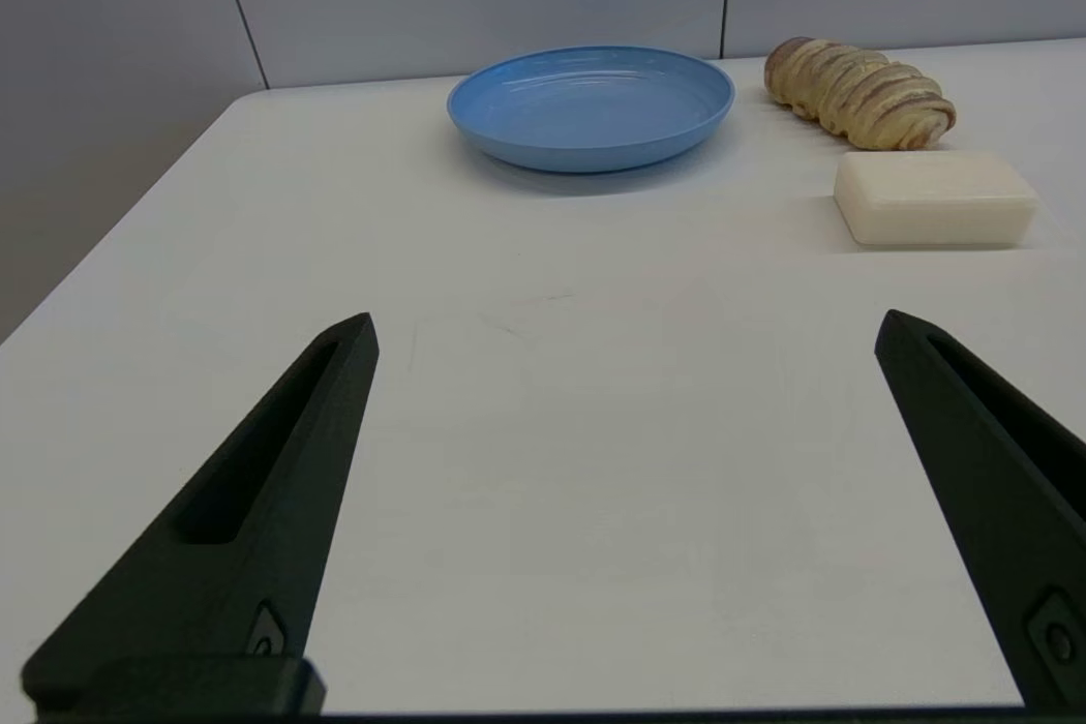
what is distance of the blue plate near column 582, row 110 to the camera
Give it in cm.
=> 50.6
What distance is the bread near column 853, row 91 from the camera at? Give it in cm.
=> 43.0
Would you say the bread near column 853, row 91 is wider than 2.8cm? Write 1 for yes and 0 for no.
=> 1
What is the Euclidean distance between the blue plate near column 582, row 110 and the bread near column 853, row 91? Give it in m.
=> 0.193
